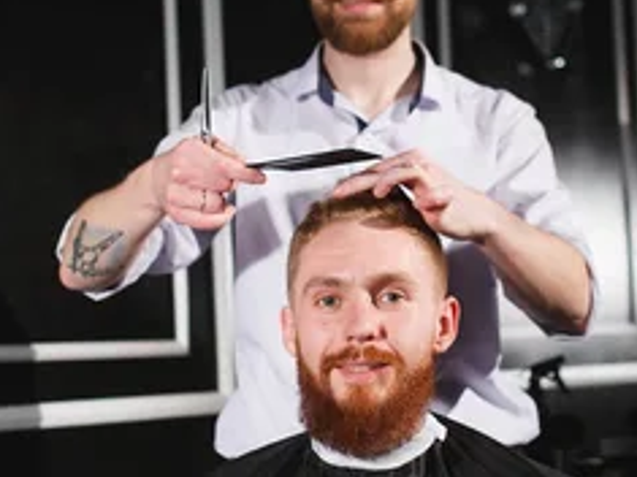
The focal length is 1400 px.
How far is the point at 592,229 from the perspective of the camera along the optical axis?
3462mm

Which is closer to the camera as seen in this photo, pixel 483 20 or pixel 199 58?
pixel 199 58

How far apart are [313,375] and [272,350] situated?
30 cm

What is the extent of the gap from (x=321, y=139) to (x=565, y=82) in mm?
1669

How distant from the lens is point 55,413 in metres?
2.41

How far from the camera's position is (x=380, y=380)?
5.08 ft

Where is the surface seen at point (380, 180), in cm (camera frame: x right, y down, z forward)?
(7, -6, 153)

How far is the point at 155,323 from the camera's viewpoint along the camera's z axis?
2598 mm

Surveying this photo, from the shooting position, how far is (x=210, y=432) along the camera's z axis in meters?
2.67

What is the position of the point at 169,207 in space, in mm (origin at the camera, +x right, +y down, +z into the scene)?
(-164, -34, 1572)

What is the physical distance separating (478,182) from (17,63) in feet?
2.98

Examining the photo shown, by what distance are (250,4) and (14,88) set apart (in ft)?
1.88

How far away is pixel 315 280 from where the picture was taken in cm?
157

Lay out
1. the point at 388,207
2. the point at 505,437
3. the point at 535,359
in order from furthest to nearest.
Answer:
1. the point at 535,359
2. the point at 505,437
3. the point at 388,207

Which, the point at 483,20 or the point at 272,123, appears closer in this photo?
the point at 272,123

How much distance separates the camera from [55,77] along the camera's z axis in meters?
2.47

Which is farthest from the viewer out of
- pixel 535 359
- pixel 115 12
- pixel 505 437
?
pixel 535 359

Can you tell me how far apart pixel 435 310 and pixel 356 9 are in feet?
1.33

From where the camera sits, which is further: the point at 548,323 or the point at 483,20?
the point at 483,20

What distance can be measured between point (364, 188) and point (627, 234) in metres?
2.13

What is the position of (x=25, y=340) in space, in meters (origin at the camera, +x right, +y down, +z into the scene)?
(-0.49, 0.17, 2.39)

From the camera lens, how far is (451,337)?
1617mm

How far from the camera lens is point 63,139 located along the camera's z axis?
8.11ft
